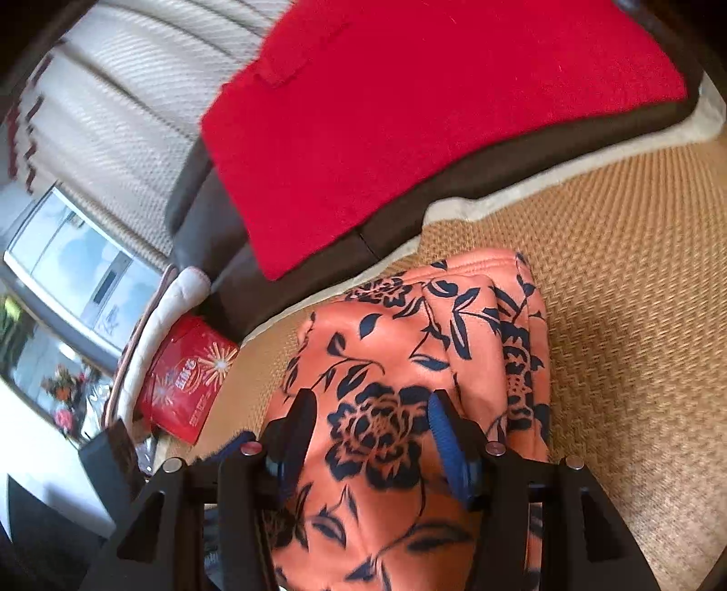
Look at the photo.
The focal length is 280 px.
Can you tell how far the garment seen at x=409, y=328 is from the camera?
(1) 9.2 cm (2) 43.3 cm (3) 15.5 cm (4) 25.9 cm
(3) 15.5 cm
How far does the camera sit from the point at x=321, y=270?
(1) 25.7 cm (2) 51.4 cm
(2) 51.4 cm
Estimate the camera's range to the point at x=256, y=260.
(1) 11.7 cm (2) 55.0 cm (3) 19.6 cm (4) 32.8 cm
(2) 55.0 cm
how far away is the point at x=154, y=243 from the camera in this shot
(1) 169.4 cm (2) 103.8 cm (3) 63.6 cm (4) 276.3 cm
(2) 103.8 cm
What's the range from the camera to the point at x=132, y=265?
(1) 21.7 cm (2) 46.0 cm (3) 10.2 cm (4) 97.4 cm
(4) 97.4 cm
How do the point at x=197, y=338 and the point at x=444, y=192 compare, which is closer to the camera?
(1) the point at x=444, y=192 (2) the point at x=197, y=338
(1) the point at x=444, y=192
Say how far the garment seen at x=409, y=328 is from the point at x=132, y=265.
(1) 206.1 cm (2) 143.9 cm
(2) 143.9 cm
